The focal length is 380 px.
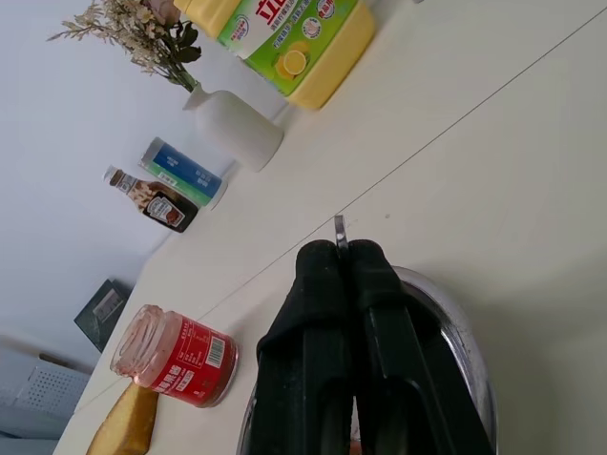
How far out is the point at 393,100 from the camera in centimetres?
32.8

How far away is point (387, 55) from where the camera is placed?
39.5 cm

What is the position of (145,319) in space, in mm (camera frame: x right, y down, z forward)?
(-114, 67, 271)

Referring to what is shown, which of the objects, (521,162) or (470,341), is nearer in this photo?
(470,341)

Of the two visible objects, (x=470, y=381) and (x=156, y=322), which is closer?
(x=470, y=381)

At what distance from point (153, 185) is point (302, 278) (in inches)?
28.63

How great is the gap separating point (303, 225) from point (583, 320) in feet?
0.768

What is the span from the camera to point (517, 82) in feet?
0.699

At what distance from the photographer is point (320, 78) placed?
456 millimetres

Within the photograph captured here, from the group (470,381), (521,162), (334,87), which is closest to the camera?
(470,381)

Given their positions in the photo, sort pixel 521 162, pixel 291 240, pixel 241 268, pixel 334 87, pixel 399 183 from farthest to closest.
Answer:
1. pixel 334 87
2. pixel 241 268
3. pixel 291 240
4. pixel 399 183
5. pixel 521 162

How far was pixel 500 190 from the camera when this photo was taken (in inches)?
7.03

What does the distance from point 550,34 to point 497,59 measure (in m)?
0.031

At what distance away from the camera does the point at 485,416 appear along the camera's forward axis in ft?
0.333

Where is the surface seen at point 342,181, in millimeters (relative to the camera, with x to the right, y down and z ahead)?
(33, -39, 322)

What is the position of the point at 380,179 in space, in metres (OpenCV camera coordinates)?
(0.056, -0.034, 0.275)

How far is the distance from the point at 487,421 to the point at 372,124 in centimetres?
27.6

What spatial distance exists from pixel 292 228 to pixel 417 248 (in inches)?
6.47

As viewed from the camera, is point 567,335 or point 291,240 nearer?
point 567,335

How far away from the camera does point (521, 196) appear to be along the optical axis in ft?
0.547

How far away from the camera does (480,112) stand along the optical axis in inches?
8.87

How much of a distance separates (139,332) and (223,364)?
2.57 inches

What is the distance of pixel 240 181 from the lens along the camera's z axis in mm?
619
